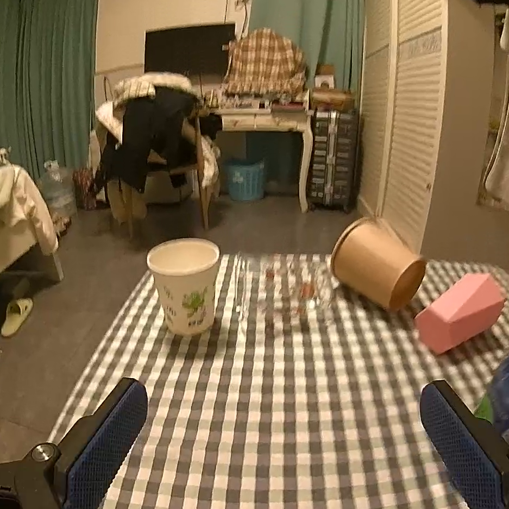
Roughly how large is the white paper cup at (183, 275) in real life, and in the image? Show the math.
True size ≈ 9.8 cm
Edge pixels: (183, 239), (183, 334)
Size in pixels = 334 − 239 = 95 px
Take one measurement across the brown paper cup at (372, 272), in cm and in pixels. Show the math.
True size ≈ 7.5 cm
Edge pixels: (359, 292), (396, 237)
Size in pixels = √((396 − 359)² + (292 − 237)²) = 66 px
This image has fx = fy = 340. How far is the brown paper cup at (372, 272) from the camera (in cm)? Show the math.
Depth = focal length × true size ÷ size in pixels = 340 × 7.5 ÷ 66 = 38.6 cm
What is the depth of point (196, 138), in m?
1.61
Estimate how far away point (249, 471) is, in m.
0.20
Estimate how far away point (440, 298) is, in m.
0.31
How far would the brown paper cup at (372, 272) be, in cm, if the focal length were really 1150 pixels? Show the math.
Depth = focal length × true size ÷ size in pixels = 1150 × 7.5 ÷ 66 = 130.7 cm
